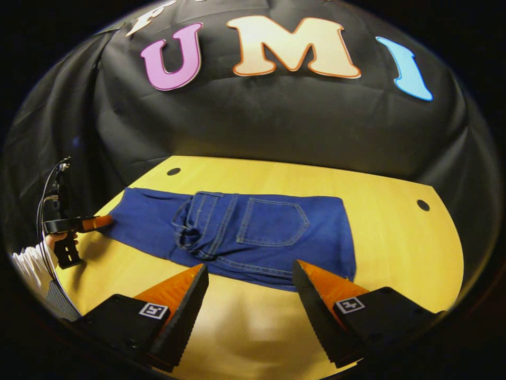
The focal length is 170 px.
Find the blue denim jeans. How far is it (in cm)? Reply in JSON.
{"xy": [154, 215], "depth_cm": 42.1}
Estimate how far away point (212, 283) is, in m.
0.257
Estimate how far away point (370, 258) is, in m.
0.246
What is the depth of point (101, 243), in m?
0.343
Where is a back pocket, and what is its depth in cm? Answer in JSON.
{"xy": [273, 226], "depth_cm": 34.1}
